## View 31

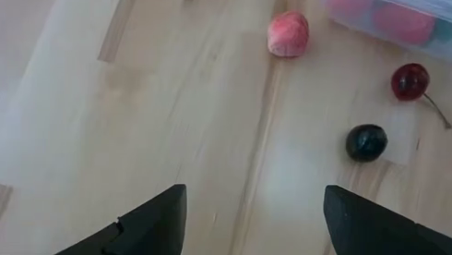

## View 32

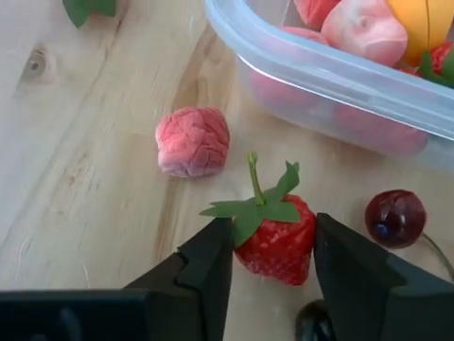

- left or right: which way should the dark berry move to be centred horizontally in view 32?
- left
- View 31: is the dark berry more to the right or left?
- right
